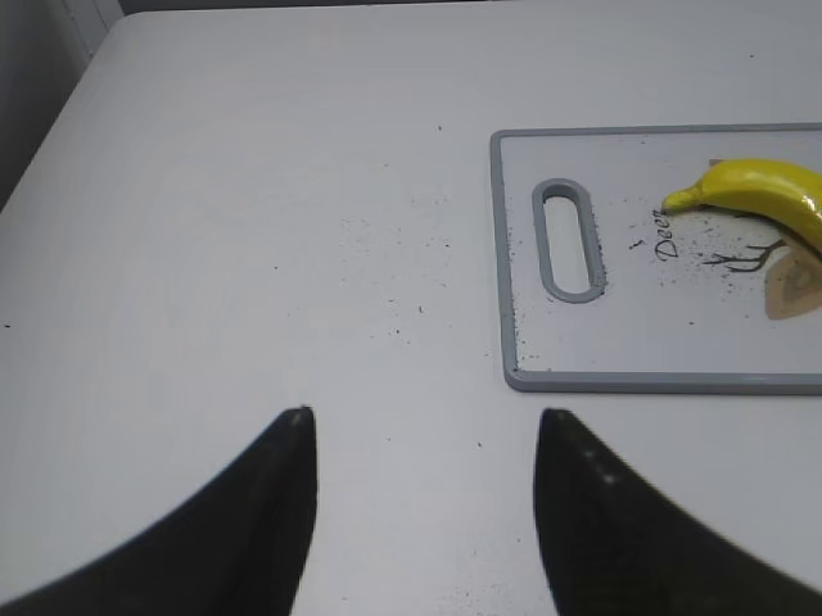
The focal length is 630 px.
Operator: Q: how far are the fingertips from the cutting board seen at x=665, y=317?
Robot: 30.6 cm in a straight line.
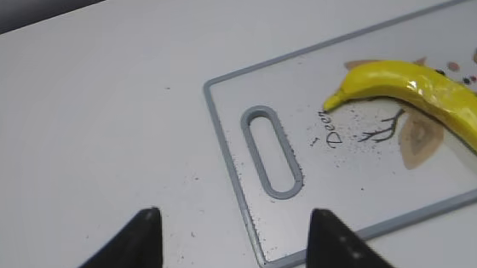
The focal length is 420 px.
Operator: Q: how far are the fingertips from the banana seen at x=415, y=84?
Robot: 34.3 cm in a straight line.
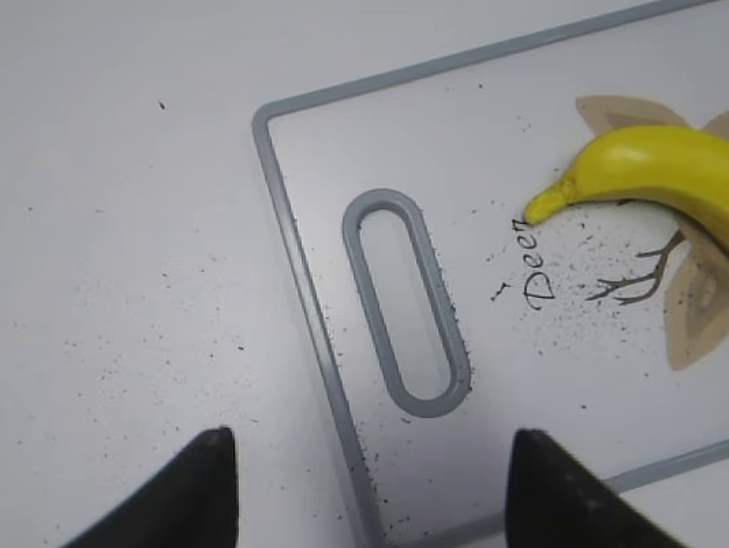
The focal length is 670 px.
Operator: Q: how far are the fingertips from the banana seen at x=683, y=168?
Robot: 24.5 cm in a straight line.
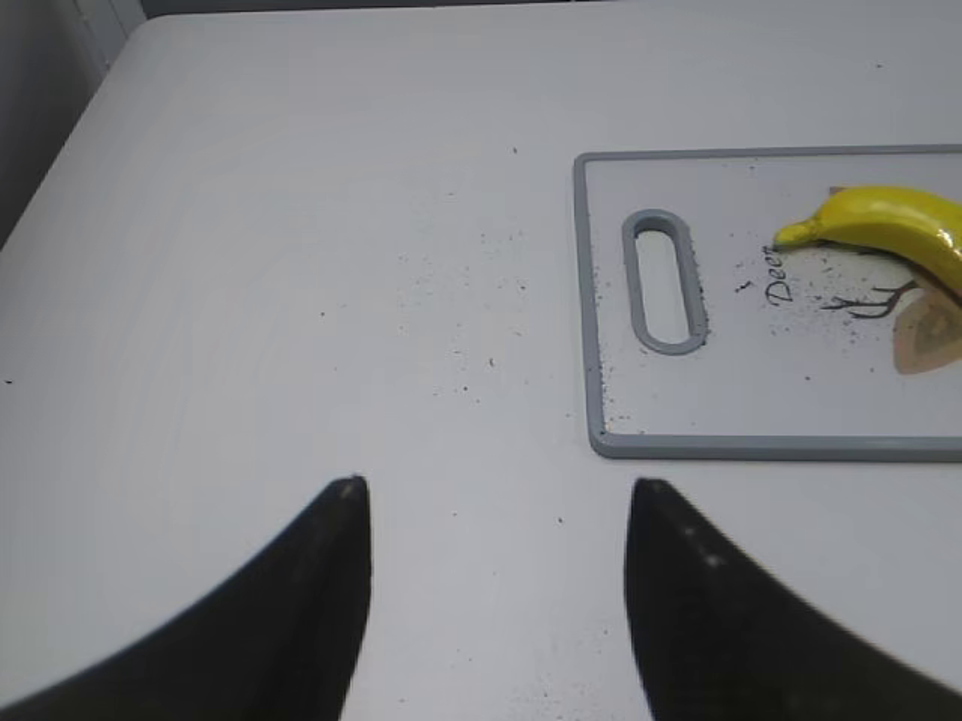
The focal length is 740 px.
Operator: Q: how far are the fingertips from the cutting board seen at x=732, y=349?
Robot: 30.7 cm in a straight line.
